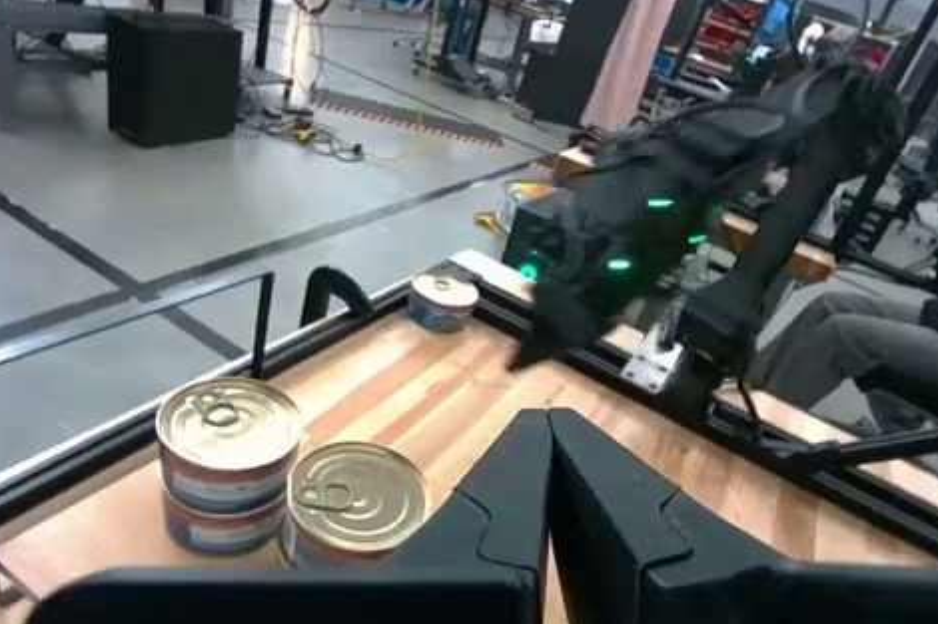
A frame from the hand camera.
Measured across, the salmon can at (x=230, y=431) comes to 7.9 cm.
The gold-lidded tin at (x=358, y=499) appears at a camera distance of 38.7 cm.
The straight-line distance between the gold-lidded tin at (x=358, y=499) and the salmon can at (x=230, y=431) is 9.6 cm.
